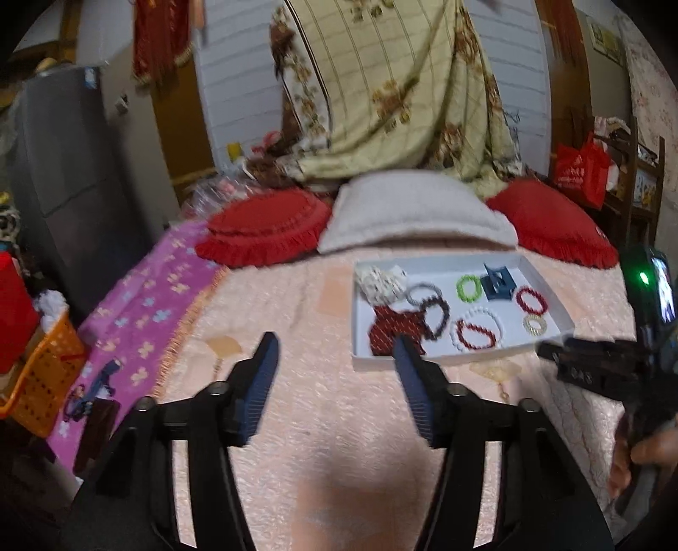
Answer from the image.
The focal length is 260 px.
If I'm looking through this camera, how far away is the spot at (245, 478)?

0.204 m.

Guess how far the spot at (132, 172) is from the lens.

1.213 m.

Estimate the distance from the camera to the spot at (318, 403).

0.281 m.

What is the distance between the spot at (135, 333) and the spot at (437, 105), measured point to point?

1.130 m.

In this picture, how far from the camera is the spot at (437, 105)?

0.747 m.

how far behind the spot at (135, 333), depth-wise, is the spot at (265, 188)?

0.492 m.

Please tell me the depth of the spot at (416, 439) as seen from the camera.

0.228 m.

